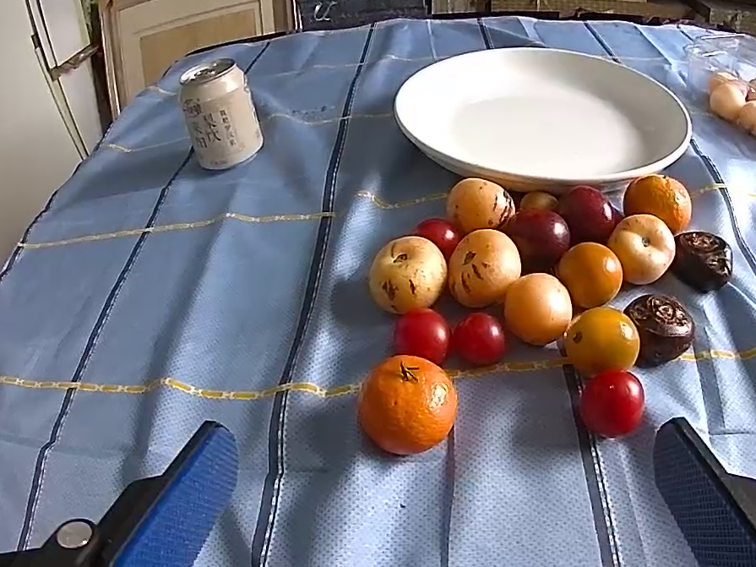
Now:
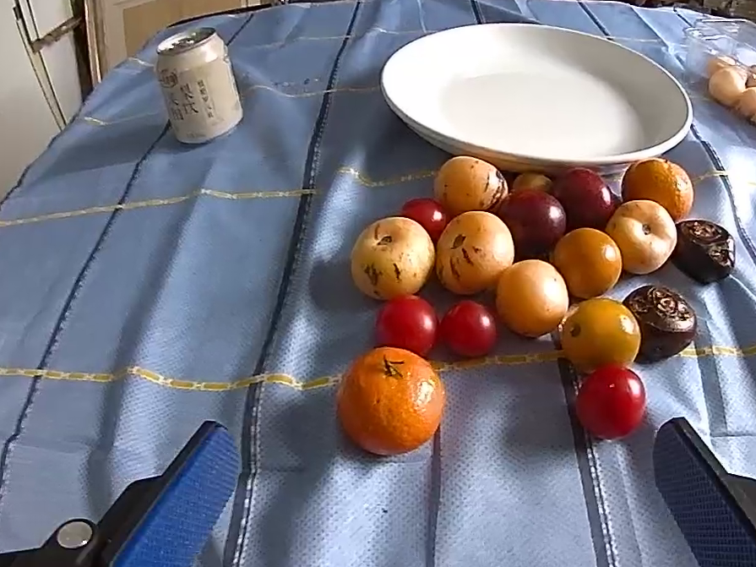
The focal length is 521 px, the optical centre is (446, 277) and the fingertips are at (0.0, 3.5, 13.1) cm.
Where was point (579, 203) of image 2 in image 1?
[582, 219]
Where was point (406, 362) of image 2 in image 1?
[421, 368]
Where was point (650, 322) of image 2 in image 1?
[650, 328]
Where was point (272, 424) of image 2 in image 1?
[298, 429]
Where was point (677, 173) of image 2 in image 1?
[676, 188]
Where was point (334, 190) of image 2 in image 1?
[353, 212]
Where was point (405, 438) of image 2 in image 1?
[421, 437]
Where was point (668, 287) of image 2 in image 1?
[667, 296]
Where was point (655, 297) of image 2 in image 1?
[654, 305]
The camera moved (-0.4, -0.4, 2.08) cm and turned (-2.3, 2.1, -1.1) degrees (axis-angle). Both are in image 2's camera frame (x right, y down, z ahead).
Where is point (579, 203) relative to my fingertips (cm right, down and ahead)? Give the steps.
Match in image 1: (582, 219)
Lens distortion: small
Without the rotation = (582, 219) rotated by (2.3, -2.1, 1.1) degrees = (564, 201)
Shift in x = 564 - 579 = -15 px
Pixels from centre = 564 - 446 = 118 px
Depth = (focal length * move right - pixels from centre * move ahead) / shift = (521 * (-0.4) - 118 * 2.08) / (-15) = (-208.4 - 245.44) / (-15) = -453.84 / (-15) = 30.3 cm
Right of the camera: about 7.9 cm
Down from the camera: about -4.4 cm
Offset = (right, down, depth) - fingertips = (7.9, -4.4, 30.3) - (0.0, 3.5, 13.1) = (7.9, -7.9, 17.2) cm
Between the fingers? no
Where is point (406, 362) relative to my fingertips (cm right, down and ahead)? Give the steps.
Match in image 1: (421, 368)
Lens distortion: small
Without the rotation = (421, 368) rotated by (2.3, -2.1, 1.1) degrees = (400, 346)
Shift in y = 346 - 362 = -16 px
Pixels from centre = 346 - 277 = 69 px
Depth = (focal length * move down - pixels from centre * move ahead) / shift = (521 * (-0.4) - 69 * 2.08) / (-16) = (-208.4 - 143.52) / (-16) = -351.92 / (-16) = 22.0 cm
Right of the camera = (x - centre x) * depth / focal length = (406 - 446) * 22.0 / 521 = -1.7 cm
Down from the camera = (y - centre y) * depth / focal length = (362 - 277) * 22.0 / 521 = 3.6 cm
Offset = (right, down, depth) - fingertips = (-1.7, 3.6, 22.0) - (0.0, 3.5, 13.1) = (-1.7, 0.1, 8.9) cm
Between the fingers? no
